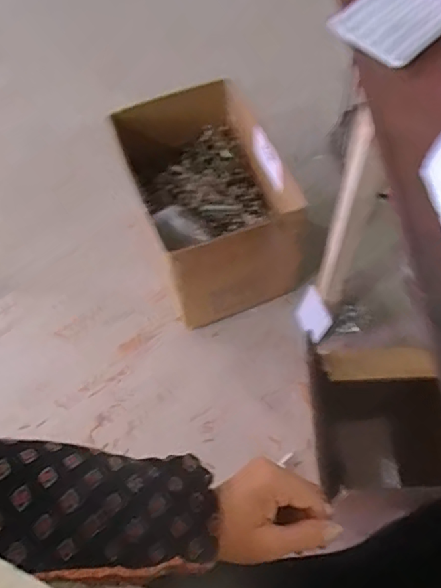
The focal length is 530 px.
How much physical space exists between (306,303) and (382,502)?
0.49 metres

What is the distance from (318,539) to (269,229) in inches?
25.68

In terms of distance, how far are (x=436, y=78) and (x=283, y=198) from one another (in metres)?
0.62

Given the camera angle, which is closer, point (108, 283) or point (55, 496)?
point (55, 496)

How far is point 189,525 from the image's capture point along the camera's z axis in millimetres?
398

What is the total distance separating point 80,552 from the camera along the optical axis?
378 millimetres

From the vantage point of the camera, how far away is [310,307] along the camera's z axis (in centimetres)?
113.6

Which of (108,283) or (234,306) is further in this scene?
(108,283)

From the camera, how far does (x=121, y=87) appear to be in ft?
5.88

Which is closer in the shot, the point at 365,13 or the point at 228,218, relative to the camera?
the point at 365,13

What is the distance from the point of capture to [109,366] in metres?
1.18

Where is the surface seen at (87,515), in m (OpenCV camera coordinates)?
(-0.094, 0.158, 0.383)

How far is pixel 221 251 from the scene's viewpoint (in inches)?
38.74

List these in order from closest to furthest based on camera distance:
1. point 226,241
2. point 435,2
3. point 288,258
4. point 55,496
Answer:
point 55,496 → point 435,2 → point 226,241 → point 288,258

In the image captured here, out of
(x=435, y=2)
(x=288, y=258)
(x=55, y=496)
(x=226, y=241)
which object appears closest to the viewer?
(x=55, y=496)

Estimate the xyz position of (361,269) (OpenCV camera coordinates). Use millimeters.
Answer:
(329, -56, 1212)

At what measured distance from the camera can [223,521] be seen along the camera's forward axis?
1.313ft

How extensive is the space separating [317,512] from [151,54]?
66.50 inches

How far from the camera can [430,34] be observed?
55.2cm

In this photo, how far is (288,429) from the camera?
109.6 cm

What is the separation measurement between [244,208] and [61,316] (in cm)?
48.8

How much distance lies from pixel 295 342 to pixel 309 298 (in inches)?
3.93

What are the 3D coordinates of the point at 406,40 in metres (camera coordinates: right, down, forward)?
(0.198, -0.269, 0.552)
